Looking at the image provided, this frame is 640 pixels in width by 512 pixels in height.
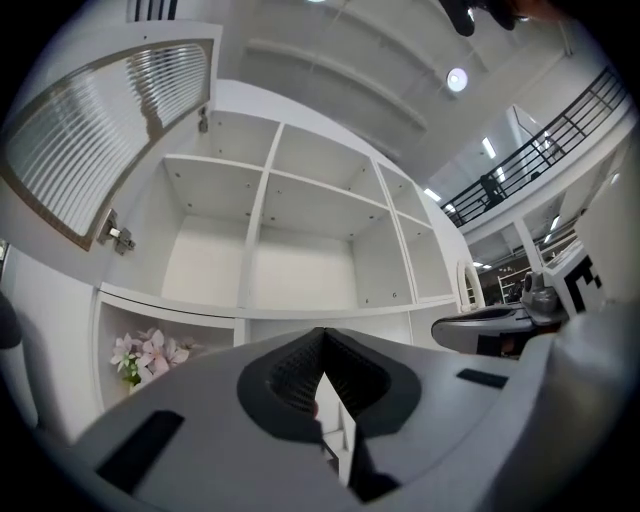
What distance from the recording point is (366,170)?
607 mm

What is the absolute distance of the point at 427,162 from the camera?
363.3 cm

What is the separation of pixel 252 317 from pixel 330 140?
65.0cm

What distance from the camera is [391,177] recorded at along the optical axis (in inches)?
26.41

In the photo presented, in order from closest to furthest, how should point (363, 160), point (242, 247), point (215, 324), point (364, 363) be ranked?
point (364, 363) < point (215, 324) < point (242, 247) < point (363, 160)

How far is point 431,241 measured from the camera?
0.57 meters

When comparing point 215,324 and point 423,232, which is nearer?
point 215,324

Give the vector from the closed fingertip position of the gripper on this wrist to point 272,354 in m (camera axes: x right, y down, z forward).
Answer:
(-0.032, -0.004, -0.046)

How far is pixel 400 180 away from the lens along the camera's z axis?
0.69m

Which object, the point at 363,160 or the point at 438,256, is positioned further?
the point at 363,160

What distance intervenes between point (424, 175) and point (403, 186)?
4732 millimetres

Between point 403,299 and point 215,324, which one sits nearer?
point 215,324

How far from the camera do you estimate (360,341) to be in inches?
3.25

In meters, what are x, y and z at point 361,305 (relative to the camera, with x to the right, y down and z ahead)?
(0.150, 0.193, 0.539)

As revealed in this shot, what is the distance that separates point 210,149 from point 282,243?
1.656 ft

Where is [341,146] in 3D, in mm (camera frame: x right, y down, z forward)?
(84, -447, 545)

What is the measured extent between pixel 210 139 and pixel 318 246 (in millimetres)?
615

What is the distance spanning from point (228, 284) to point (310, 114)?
1571 mm

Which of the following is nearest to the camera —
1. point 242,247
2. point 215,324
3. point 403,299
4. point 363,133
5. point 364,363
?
point 364,363

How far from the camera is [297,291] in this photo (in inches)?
19.21

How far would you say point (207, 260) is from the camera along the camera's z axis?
0.40m

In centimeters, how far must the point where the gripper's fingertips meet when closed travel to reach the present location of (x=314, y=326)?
39.1

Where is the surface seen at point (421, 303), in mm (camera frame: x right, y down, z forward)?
(272, 134, 356)

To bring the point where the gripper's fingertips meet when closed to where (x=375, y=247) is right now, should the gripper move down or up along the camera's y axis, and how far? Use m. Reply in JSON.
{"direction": "up", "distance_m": 0.077}

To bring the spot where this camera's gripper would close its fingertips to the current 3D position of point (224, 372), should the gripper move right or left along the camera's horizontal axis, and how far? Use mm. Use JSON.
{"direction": "left", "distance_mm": 47}

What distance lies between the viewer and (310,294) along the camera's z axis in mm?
501

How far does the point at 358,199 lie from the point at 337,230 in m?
0.17
